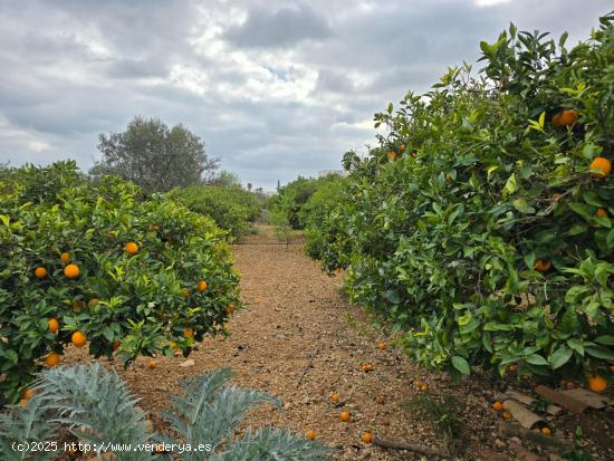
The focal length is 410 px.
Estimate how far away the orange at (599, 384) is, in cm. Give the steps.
Opposite edges: (588, 384), (607, 384)
Physical size ≈ 7.5 cm
Size in pixels = 607 - 588 = 19 px
Distance from the camera = focal length · physical size / size in pixels = 410 · 7.5 / 19 = 161.8 cm
